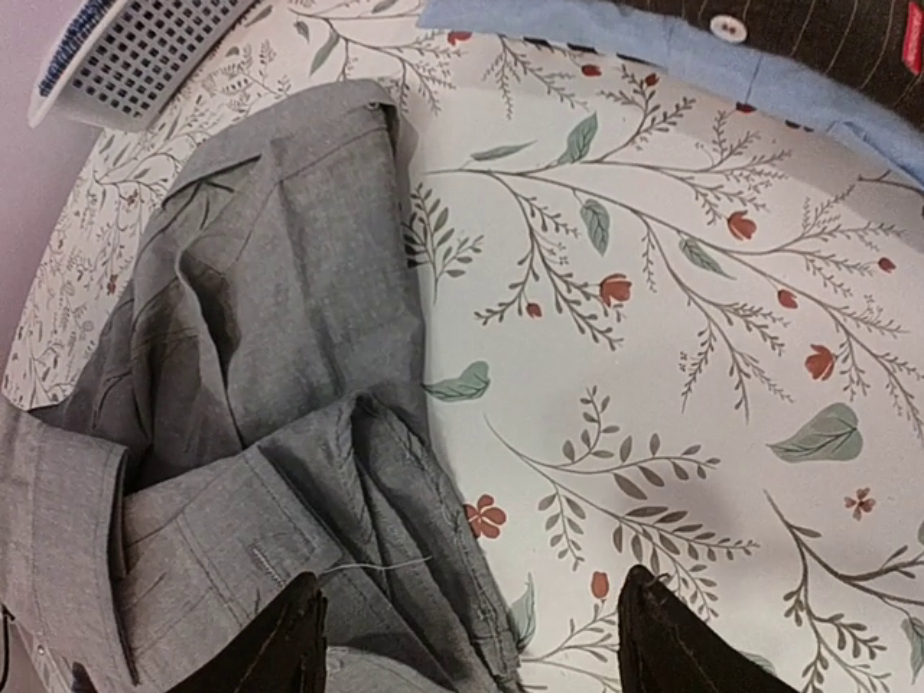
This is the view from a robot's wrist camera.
Prompt: how far should the hand go to the side and up or down to be in front of the grey cloth at (262, 309)
Report lengths in mm. Answer in JSON. Count left and up as positive.
Response: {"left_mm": 84, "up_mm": 19}

Prompt: How much should the hand move in the plane normal to the approach direction to point right at the white lattice basket at (146, 46) in mm? Answer in JSON. Count left and up as positive.
Response: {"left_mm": 249, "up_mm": 178}

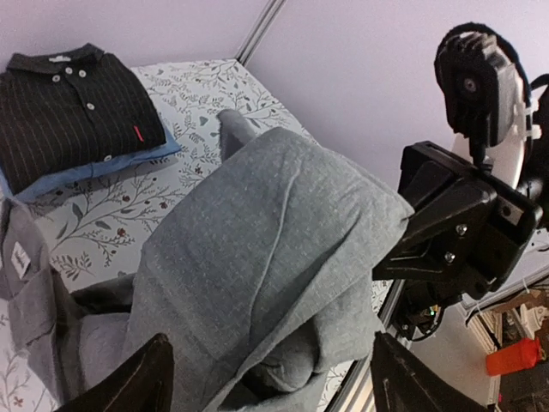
Prompt: how far should the hand go to the side and up or down to be in front of the black pinstriped shirt at (75, 109)
Report lengths in mm. Answer in JSON. Count left and up as positive.
Response: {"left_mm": 248, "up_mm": 64}

Prompt: How much should the hand move in the plane normal to the approach direction to point right at the grey cloth at (266, 255) in mm? Answer in JSON. Use signs: + is left and up.
Response: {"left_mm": 3, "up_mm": 15}

